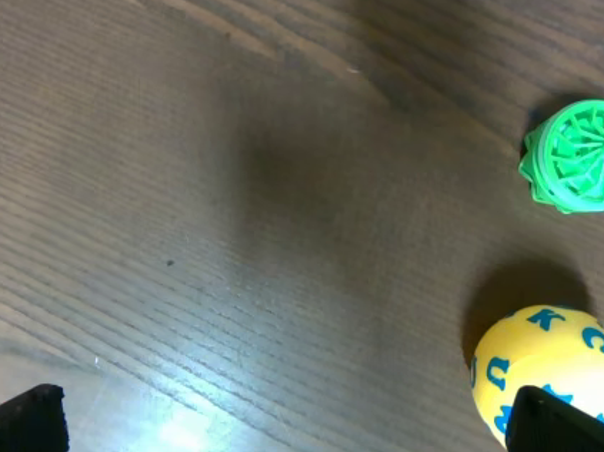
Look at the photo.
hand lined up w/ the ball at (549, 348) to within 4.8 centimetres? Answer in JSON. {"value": false}
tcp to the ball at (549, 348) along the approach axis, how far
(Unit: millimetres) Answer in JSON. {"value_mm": 73}
